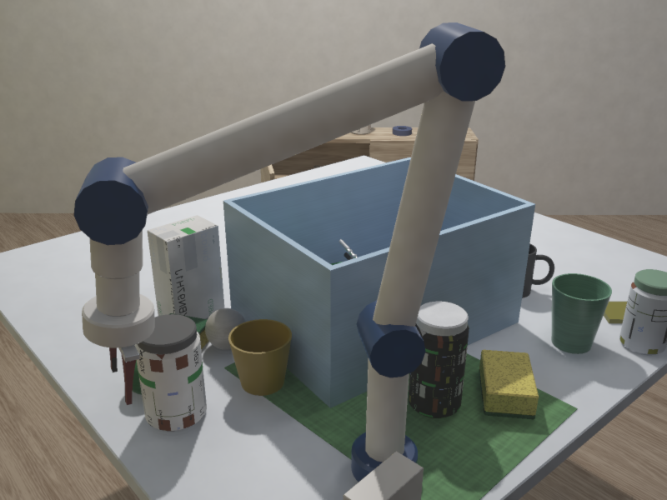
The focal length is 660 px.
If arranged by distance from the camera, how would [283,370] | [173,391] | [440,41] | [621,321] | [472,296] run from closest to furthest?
[440,41] → [173,391] → [283,370] → [472,296] → [621,321]

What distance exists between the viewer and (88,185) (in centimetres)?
57.1

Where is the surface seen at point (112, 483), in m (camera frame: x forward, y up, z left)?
(1.820, -0.644, 0.610)

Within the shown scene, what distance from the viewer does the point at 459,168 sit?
2.30 metres

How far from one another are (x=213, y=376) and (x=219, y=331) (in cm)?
7.1

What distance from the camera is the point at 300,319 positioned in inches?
37.19

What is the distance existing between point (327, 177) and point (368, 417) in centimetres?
50.3

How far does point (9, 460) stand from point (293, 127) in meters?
1.74

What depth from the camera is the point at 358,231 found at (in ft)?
4.10

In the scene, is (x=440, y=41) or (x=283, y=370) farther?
(x=283, y=370)

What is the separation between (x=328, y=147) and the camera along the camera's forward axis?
244.2 centimetres

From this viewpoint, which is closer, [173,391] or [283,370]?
[173,391]

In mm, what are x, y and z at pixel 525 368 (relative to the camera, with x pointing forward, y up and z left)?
(957, -172, -278)

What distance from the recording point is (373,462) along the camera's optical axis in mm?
792

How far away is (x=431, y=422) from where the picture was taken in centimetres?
91.1

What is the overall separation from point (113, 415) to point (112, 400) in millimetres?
35

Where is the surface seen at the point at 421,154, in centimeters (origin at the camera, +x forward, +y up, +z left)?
(64.4, 9.3, -8.6)

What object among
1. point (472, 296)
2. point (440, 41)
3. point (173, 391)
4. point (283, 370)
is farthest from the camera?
point (472, 296)

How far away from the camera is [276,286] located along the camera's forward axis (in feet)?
3.22

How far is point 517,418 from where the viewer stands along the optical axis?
0.92m

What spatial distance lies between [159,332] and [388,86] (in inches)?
18.06

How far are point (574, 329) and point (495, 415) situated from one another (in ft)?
0.72

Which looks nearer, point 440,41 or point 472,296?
point 440,41
